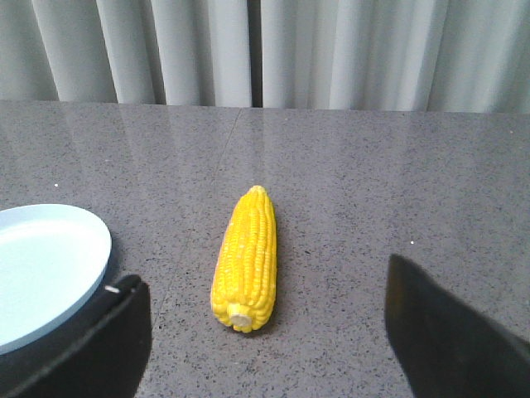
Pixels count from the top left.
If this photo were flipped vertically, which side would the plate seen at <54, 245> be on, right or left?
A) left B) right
A
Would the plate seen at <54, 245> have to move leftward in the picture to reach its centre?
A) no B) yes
A
